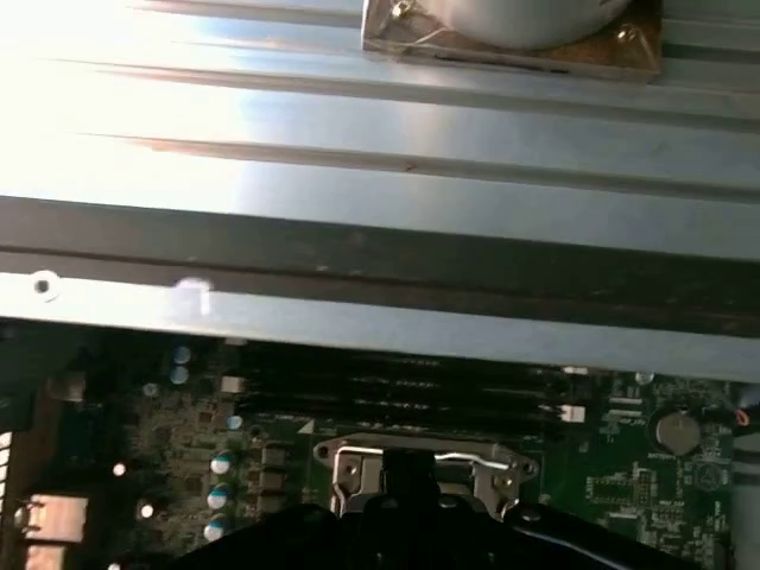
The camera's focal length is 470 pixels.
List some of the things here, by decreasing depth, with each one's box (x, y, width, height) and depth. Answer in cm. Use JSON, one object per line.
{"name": "green computer motherboard", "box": [57, 338, 676, 231], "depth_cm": 21.7}
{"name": "black RAM slot", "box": [249, 374, 298, 40], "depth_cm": 21.6}
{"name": "black RAM slot", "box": [239, 392, 319, 43], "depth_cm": 21.6}
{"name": "blue silver capacitor", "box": [203, 514, 26, 28], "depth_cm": 21.1}
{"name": "black RAM slot", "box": [234, 346, 330, 47], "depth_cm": 21.1}
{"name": "blue silver capacitor", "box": [172, 346, 20, 19], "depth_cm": 21.0}
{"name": "blue silver capacitor", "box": [169, 366, 20, 20], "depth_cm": 20.9}
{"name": "blue silver capacitor", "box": [227, 414, 16, 16], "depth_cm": 20.7}
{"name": "blue silver capacitor", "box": [210, 451, 23, 24], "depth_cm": 20.6}
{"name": "blue silver capacitor", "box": [207, 483, 23, 26], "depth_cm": 20.4}

